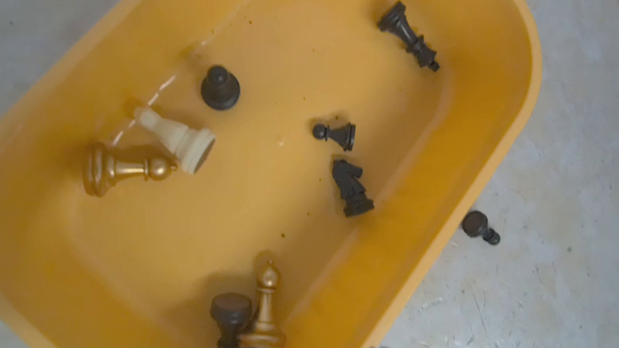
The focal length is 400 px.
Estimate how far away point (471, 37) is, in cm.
22.3
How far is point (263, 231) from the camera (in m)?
0.22
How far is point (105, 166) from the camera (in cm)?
19.4
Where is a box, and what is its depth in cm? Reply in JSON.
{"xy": [486, 21], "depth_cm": 21.0}
